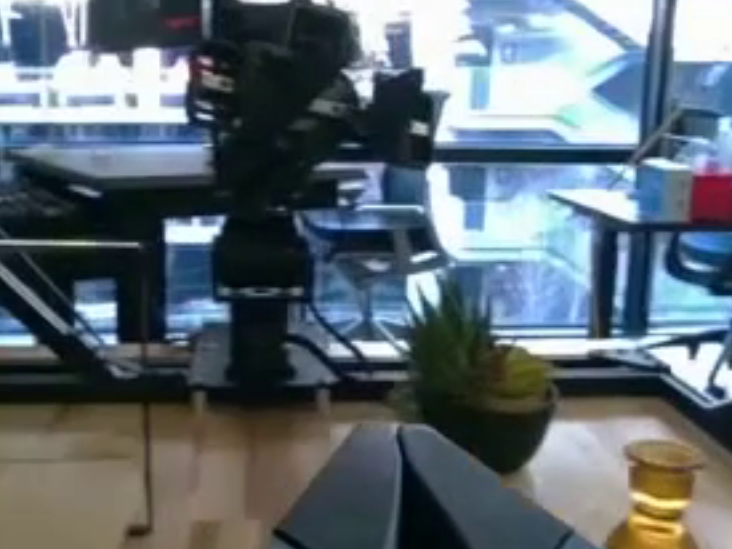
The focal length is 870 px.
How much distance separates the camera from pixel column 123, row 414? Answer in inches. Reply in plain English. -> The camera sees pixel column 123, row 414 at a depth of 28.3 in.
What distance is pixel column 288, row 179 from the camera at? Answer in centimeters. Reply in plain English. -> Looking through the camera, pixel column 288, row 179 is about 64.7 cm away.
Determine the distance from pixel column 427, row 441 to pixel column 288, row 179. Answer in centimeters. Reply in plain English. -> The distance of pixel column 427, row 441 from pixel column 288, row 179 is about 56.0 cm.
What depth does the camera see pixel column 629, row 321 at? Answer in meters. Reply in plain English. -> Measured from the camera, pixel column 629, row 321 is 3.444 m away.
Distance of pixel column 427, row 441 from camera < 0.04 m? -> no
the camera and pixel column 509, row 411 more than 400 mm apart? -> yes
